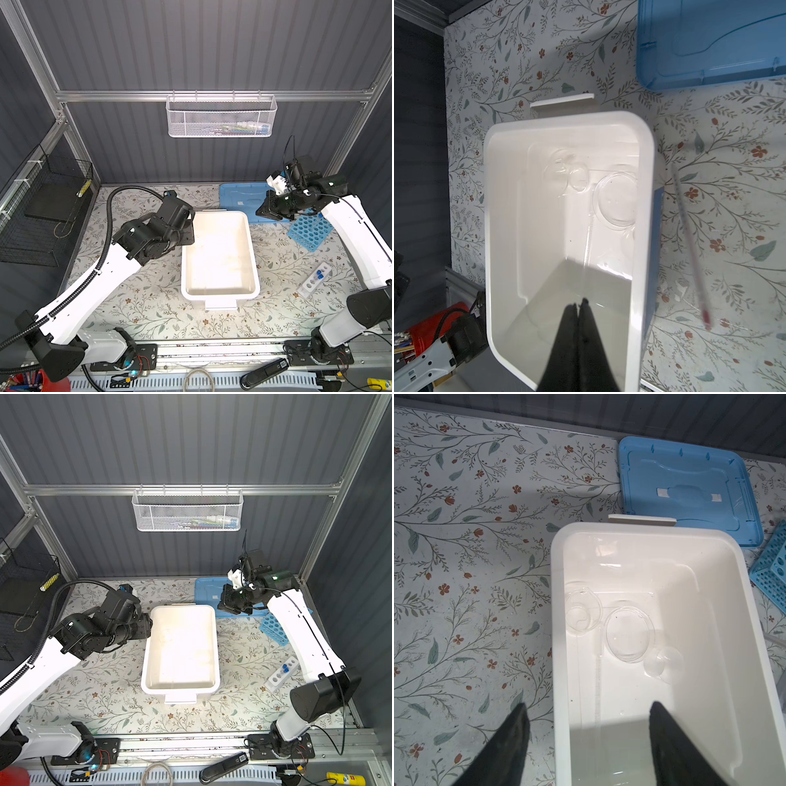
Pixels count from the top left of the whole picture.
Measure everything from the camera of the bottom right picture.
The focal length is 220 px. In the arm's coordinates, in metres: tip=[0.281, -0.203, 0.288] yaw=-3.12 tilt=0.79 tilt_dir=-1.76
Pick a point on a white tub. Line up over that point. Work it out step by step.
White tub: at (647, 528)
Spot straight below the gripper: (561, 690)
Gap right in the picture ~ 0.092 m
Gap up in the picture ~ 0.159 m
Picture right, in the arm's axes = (cos(yaw), sin(yaw)) = (cos(-3.12), sin(-3.12)) = (-1.000, -0.022)
Picture up, in the arm's axes = (-sin(yaw), cos(yaw)) = (0.022, -1.000)
Move = gap right * picture right + gap up * picture up = 0.092 * (-1.000, -0.022) + 0.159 * (0.022, -1.000) = (-0.089, -0.161) m
Goal = tip + move = (0.281, -0.203) + (-0.089, -0.161) = (0.192, -0.364) m
Length of the move = sqrt((-0.089)**2 + (-0.161)**2) = 0.184 m
Lined up already (within 0.02 m)? 0.184 >= 0.02, so no
